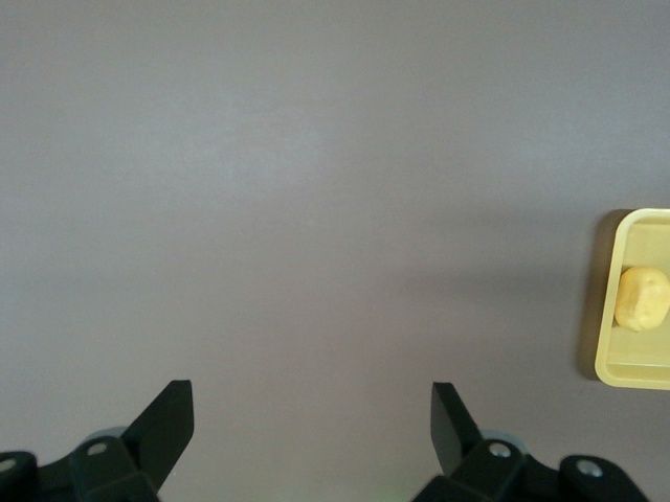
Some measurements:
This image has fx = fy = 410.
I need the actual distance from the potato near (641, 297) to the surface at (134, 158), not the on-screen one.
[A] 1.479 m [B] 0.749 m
B
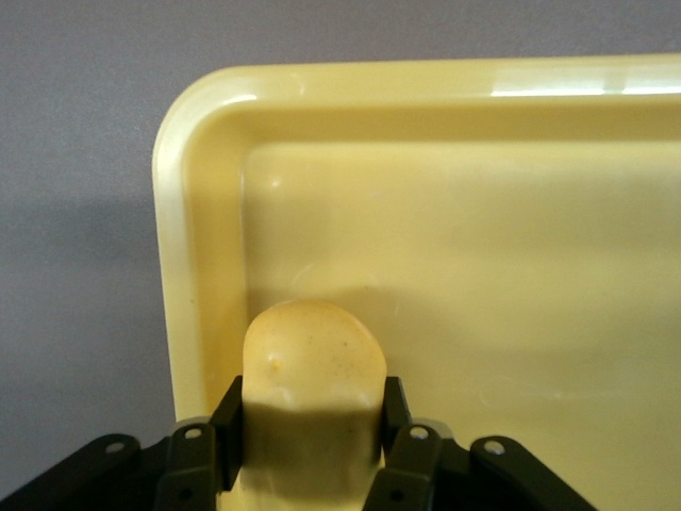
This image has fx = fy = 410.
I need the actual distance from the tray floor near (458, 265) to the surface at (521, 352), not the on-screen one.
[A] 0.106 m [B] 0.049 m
B
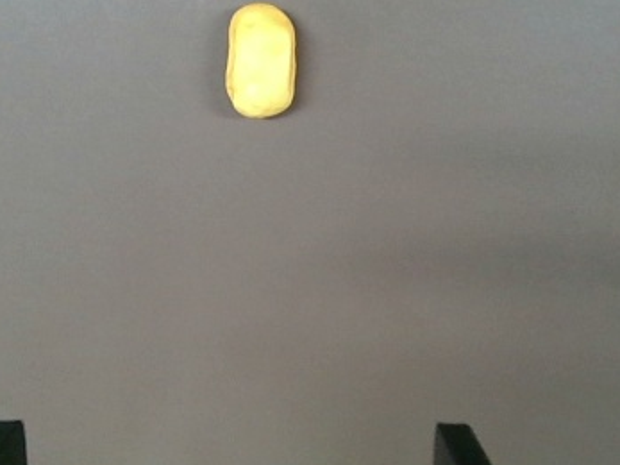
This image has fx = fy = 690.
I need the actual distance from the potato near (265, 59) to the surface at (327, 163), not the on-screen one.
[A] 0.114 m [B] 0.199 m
A
